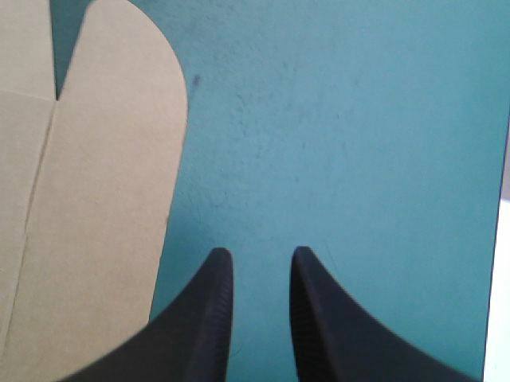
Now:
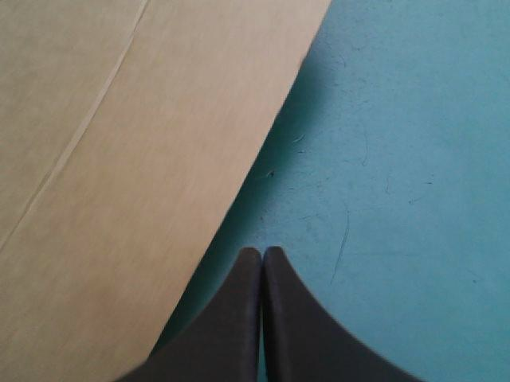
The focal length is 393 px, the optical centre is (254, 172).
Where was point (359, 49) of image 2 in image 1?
[216, 212]
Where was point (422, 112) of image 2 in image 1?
[253, 283]
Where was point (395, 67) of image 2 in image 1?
[243, 235]
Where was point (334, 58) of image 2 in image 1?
[191, 219]
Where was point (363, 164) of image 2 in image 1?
hidden
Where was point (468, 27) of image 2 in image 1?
[314, 200]
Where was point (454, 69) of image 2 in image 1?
[290, 243]
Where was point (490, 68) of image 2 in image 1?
[318, 245]
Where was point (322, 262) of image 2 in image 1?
out of view
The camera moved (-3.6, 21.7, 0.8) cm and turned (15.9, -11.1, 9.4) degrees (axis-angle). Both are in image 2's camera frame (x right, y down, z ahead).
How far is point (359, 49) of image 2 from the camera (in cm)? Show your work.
In image 1: (216, 212)
Lens distortion: small
With the camera's turn undone = (216, 212) rotated by (-15.9, 11.1, -9.4) degrees = (310, 328)
Shift in y = 328 − 49 = 279 px
Pixels from centre = 328 − 172 = 156 px
Depth = (focal length × move down − pixels from centre × move ahead) ÷ shift = (393 × 21.7 − 156 × 0.8) ÷ 279 = (8528.1 − 124.8) ÷ 279 = 8403.3 ÷ 279 = 30.1 cm
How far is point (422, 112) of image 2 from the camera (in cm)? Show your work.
In image 1: (253, 283)
Lens distortion: small
With the camera's turn undone = (253, 283) rotated by (-15.9, 11.1, -9.4) degrees = (366, 411)
Shift in y = 411 − 112 = 299 px
Pixels from centre = 411 − 172 = 239 px
Depth = (focal length × move down − pixels from centre × move ahead) ÷ shift = (393 × 21.7 − 239 × 0.8) ÷ 299 = (8528.1 − 191.2) ÷ 299 = 8336.9 ÷ 299 = 27.9 cm
